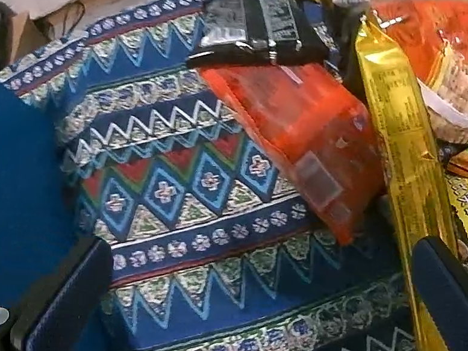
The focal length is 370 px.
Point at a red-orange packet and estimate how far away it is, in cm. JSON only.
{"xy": [314, 129], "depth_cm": 22.1}
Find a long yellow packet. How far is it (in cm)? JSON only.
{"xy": [400, 118], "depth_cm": 19.0}
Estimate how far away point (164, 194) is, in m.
0.250
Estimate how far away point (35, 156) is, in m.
0.246
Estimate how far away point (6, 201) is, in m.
0.185
